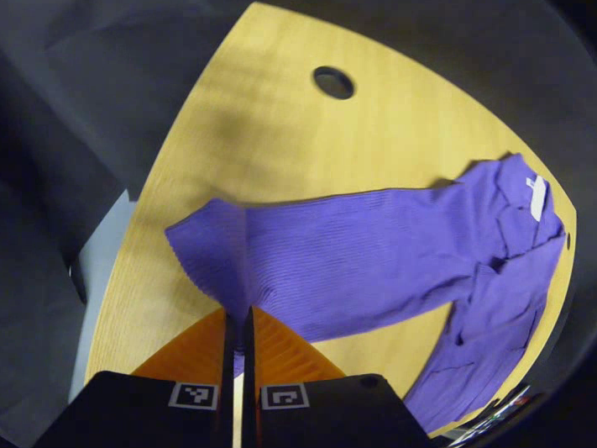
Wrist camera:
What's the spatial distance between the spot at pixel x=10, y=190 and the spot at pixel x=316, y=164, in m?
0.559 metres
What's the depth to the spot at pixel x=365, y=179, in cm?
25.5 centimetres
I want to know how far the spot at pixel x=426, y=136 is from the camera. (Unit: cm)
29.8 centimetres
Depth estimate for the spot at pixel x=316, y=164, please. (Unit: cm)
23.7 centimetres
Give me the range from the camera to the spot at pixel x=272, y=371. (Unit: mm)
89 millimetres
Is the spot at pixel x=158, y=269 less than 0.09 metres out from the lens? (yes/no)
no
